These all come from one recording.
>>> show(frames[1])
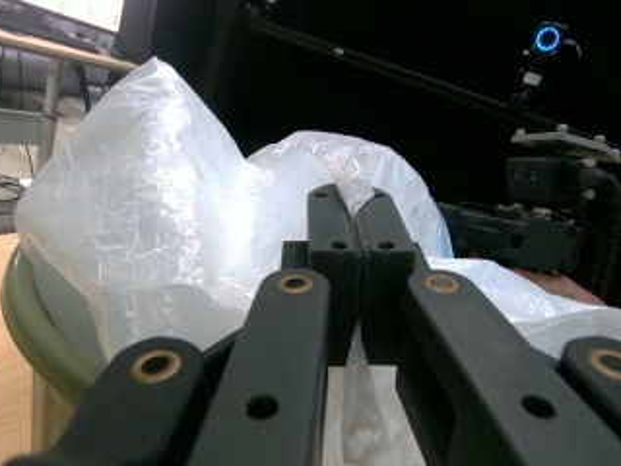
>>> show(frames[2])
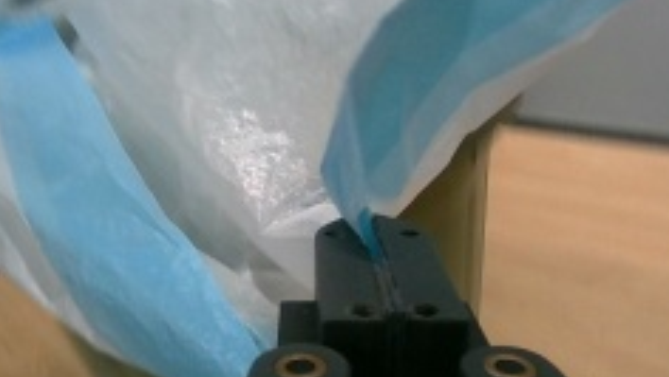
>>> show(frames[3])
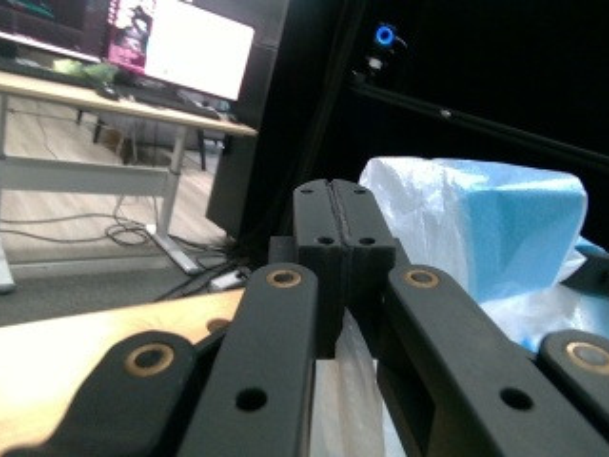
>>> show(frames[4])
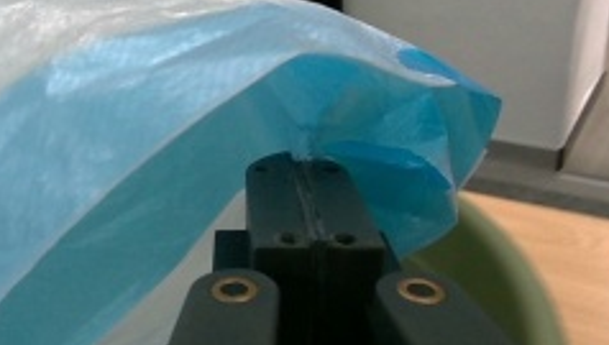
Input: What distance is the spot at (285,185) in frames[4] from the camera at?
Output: Measured from the camera, the spot at (285,185) in frames[4] is 10.5 cm away.
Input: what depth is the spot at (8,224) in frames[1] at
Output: From the lens, the spot at (8,224) in frames[1] is about 170.4 cm away.
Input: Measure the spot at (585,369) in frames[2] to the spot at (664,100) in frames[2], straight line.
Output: The direct distance between the spot at (585,369) in frames[2] and the spot at (664,100) in frames[2] works out to 169.2 cm.
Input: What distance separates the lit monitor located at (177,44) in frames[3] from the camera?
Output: In camera coordinates, the lit monitor located at (177,44) in frames[3] has a depth of 177.7 cm.
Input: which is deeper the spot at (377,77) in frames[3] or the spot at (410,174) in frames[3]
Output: When the spot at (377,77) in frames[3] and the spot at (410,174) in frames[3] are compared by camera distance, the farther is the spot at (377,77) in frames[3].
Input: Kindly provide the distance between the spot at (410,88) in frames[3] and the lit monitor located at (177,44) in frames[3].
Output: The distance separating the spot at (410,88) in frames[3] and the lit monitor located at (177,44) in frames[3] is roughly 102.0 cm.
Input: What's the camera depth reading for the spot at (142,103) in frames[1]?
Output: In camera coordinates, the spot at (142,103) in frames[1] has a depth of 17.9 cm.
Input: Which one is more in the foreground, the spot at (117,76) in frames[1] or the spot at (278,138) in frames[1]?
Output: Measured from the camera, the closer of the spot at (117,76) in frames[1] and the spot at (278,138) in frames[1] is the spot at (278,138) in frames[1].
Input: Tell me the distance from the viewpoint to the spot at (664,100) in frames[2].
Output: The spot at (664,100) in frames[2] is at a depth of 179.9 cm.
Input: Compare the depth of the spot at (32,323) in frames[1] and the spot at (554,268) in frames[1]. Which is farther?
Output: Out of the spot at (32,323) in frames[1] and the spot at (554,268) in frames[1], the one further from the camera is the spot at (554,268) in frames[1].
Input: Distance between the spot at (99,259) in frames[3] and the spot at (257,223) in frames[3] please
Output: In the real scene, the spot at (99,259) in frames[3] and the spot at (257,223) in frames[3] are separated by 72.8 cm, point to point.
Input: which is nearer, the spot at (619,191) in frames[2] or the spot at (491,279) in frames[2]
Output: Between the spot at (619,191) in frames[2] and the spot at (491,279) in frames[2], the one closer to the camera is the spot at (491,279) in frames[2].
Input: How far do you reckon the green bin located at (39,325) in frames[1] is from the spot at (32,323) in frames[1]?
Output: A straight line from the green bin located at (39,325) in frames[1] to the spot at (32,323) in frames[1] would be 0.3 cm long.
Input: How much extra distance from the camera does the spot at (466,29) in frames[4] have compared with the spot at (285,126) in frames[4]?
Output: The offset in depth of the spot at (466,29) in frames[4] relative to the spot at (285,126) in frames[4] is 164.2 cm.
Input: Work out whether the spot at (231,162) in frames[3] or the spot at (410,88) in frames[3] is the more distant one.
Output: When the spot at (231,162) in frames[3] and the spot at (410,88) in frames[3] are compared by camera distance, the farther is the spot at (231,162) in frames[3].
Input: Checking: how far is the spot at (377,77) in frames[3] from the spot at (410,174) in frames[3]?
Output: The distance separating the spot at (377,77) in frames[3] and the spot at (410,174) in frames[3] is roughly 147.1 cm.
